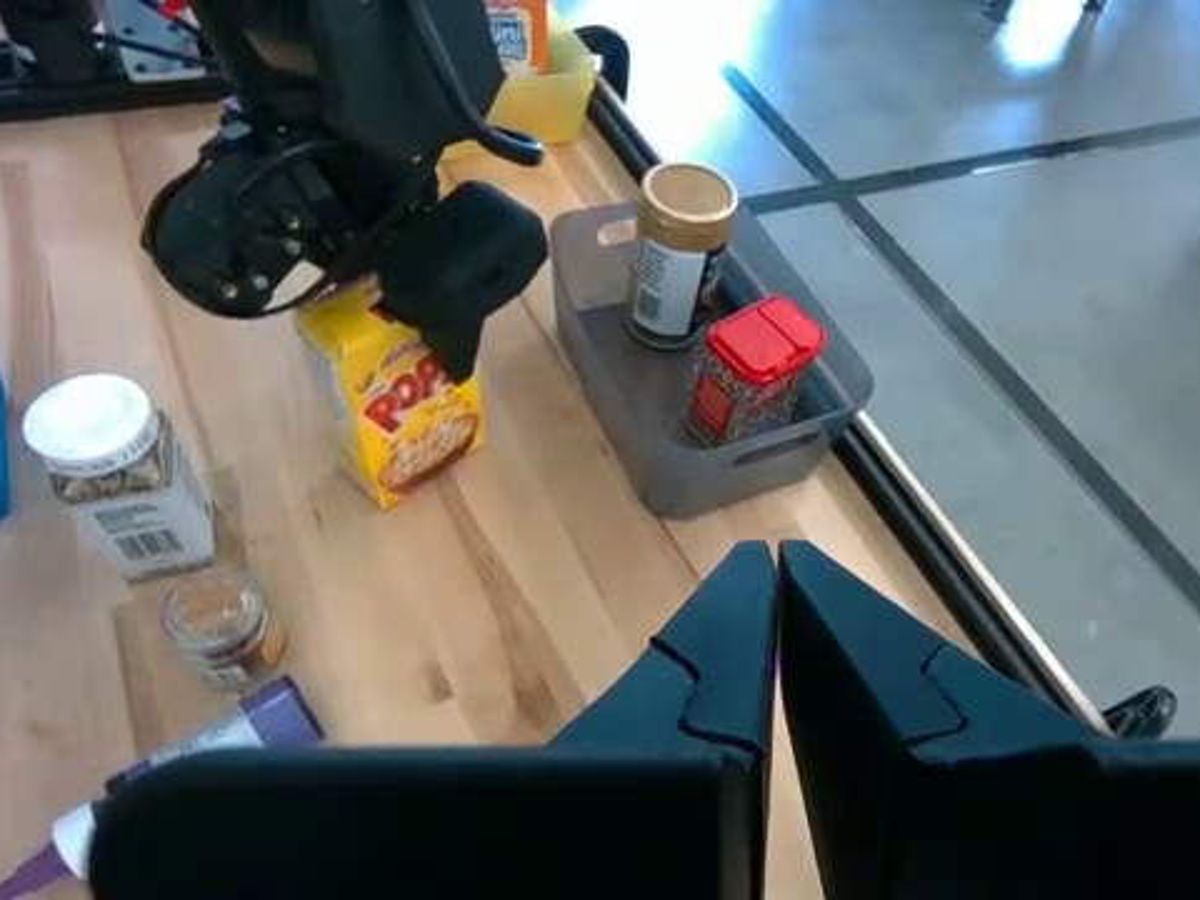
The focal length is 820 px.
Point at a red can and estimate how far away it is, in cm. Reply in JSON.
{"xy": [763, 341], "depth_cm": 46.6}
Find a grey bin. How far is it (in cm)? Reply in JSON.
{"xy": [693, 476], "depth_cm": 44.4}
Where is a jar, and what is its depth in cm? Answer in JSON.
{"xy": [221, 626], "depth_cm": 34.4}
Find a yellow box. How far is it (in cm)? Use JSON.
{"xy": [408, 416], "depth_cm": 40.8}
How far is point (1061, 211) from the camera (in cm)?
240.4
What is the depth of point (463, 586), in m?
0.435
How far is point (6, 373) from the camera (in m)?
0.454
